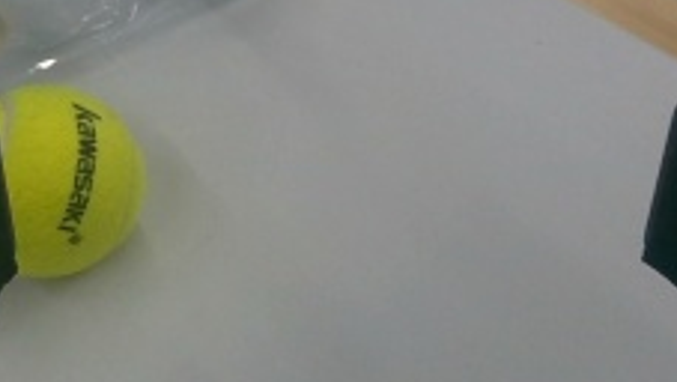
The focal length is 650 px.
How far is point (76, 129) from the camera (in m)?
0.207
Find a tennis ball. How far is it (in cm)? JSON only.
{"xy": [76, 168], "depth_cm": 20.3}
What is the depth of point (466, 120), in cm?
30.7
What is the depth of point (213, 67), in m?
0.324
